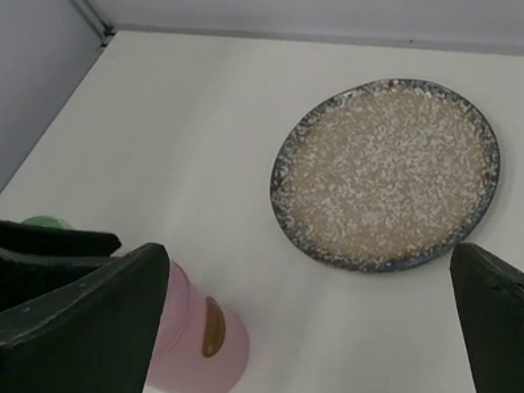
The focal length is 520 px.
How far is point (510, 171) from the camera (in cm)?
59.1
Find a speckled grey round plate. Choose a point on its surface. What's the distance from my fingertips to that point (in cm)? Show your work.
Where the fingertips would meet: at (308, 252), depth ≈ 14.9 cm
Speckled grey round plate: at (384, 176), depth ≈ 62.7 cm
Ahead = object depth - fingertip depth = 62.7 - 14.9 = 47.8 cm
Right of the fingertips ≈ 8.0 cm
Down from the fingertips ≈ -2.6 cm
Straight-line distance = sqrt(ahead^2 + right^2 + down^2) = sqrt(47.8^2 + 8.0^2 + (-2.6)^2) = 48.5 cm
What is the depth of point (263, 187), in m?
0.677
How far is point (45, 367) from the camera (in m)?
0.082
